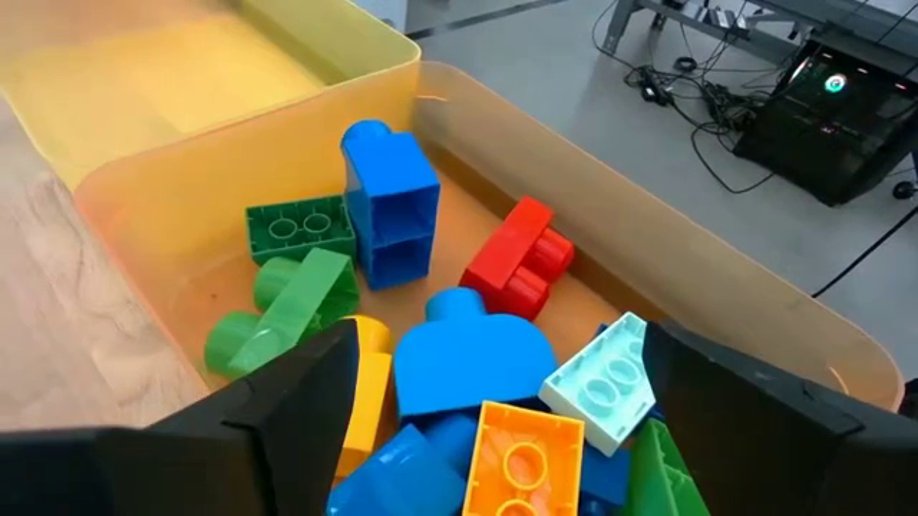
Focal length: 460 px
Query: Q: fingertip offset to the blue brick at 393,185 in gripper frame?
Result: left by 3.9 centimetres; up by 1.7 centimetres; forward by 9.6 centimetres
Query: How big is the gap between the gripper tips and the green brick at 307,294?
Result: 10.7 centimetres
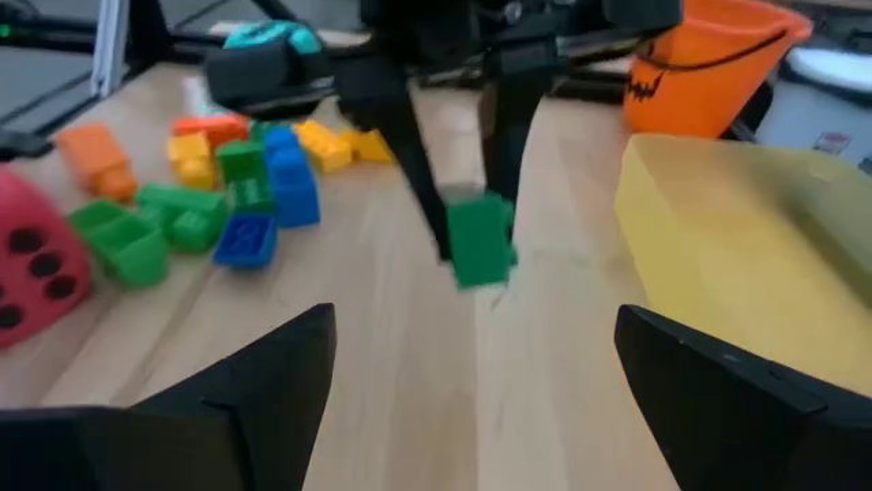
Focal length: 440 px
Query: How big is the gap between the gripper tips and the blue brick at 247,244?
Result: 24.1 centimetres
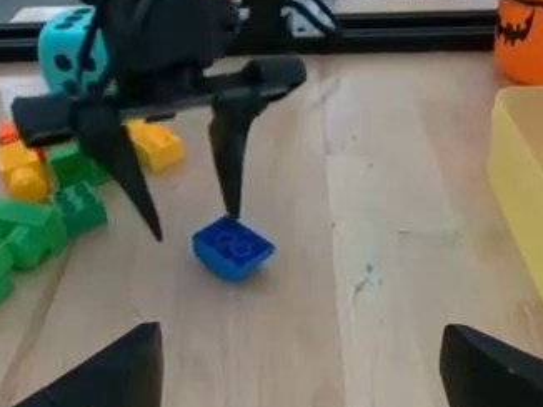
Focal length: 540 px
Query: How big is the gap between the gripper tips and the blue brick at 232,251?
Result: 24.1 centimetres
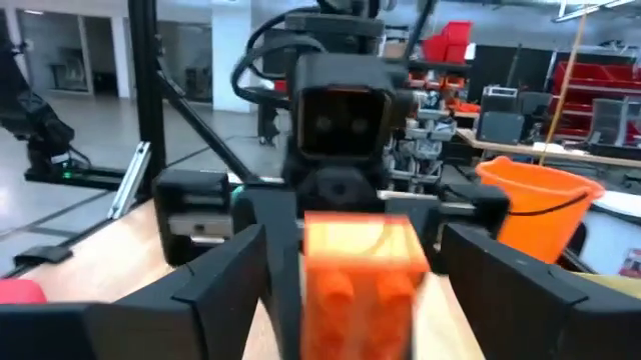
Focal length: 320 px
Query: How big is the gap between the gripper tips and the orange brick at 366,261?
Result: 1.8 centimetres
